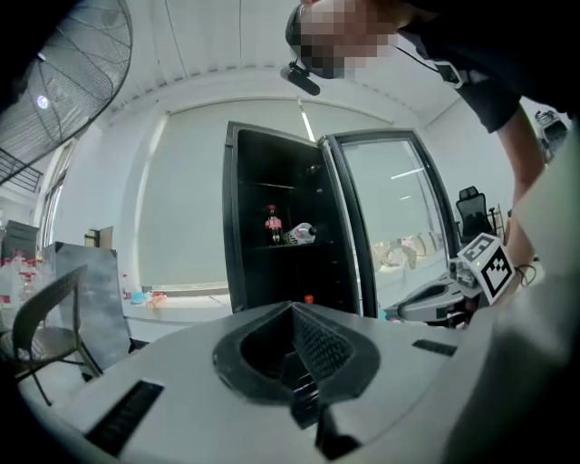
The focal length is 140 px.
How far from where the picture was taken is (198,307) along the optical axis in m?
0.706

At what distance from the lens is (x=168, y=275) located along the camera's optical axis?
2.991 feet

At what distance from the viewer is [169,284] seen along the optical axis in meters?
0.898

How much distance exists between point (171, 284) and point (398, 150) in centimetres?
169.4

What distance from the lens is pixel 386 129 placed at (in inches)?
15.57

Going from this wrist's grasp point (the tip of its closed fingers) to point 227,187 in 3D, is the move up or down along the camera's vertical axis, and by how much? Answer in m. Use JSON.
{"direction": "up", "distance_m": 0.160}

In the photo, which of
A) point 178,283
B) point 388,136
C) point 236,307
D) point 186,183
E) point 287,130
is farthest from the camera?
point 287,130

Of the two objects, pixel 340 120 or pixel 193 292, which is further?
pixel 340 120

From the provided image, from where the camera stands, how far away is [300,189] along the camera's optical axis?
58.9 centimetres

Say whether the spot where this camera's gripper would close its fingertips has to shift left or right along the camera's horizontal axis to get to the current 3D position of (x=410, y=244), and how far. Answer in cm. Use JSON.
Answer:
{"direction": "right", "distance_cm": 110.5}

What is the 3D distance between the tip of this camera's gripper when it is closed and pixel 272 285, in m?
0.524

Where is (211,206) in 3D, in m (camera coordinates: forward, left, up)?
(1.069, 0.650, 0.227)

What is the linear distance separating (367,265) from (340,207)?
20.8 cm

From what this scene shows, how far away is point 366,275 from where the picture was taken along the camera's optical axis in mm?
367

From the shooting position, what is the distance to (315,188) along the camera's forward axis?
523 mm

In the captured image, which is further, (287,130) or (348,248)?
(287,130)

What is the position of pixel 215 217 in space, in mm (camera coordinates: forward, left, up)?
(1058, 605, 131)

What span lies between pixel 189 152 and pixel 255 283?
58.43 inches

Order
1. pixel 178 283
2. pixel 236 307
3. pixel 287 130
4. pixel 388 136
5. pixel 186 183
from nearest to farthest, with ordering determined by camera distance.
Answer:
pixel 236 307, pixel 388 136, pixel 178 283, pixel 186 183, pixel 287 130

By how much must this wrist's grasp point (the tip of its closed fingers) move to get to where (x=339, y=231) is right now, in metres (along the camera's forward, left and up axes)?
(0.335, -0.166, 0.057)

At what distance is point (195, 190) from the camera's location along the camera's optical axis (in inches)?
42.17

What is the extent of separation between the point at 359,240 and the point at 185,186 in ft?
4.689

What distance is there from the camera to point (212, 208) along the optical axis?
106.6 cm

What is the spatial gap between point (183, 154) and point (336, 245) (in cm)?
166.8

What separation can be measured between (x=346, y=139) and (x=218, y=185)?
42.36 inches

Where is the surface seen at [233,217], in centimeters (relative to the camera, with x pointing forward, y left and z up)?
(28.6, 11.9, 3.2)

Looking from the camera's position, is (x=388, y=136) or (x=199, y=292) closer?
(x=388, y=136)
